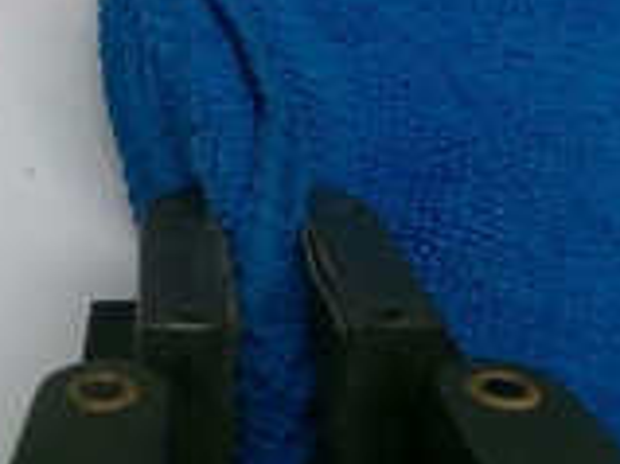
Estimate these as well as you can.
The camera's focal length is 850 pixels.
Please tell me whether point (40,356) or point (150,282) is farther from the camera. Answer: Point (40,356)
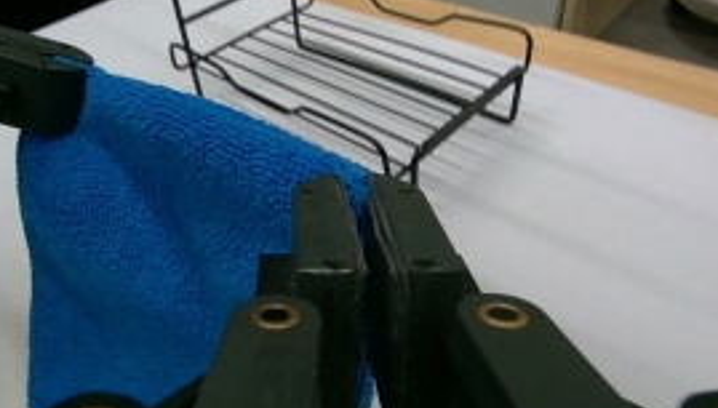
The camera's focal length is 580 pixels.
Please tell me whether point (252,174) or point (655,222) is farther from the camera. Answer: Point (655,222)
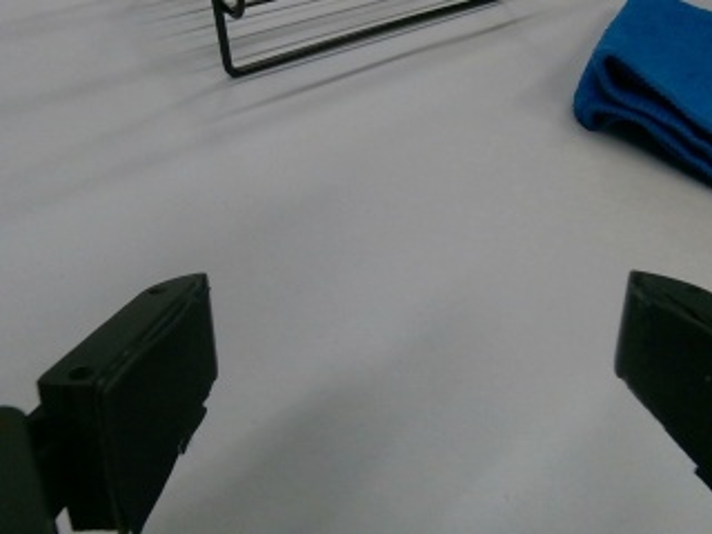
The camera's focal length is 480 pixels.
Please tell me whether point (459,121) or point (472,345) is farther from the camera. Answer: Point (459,121)
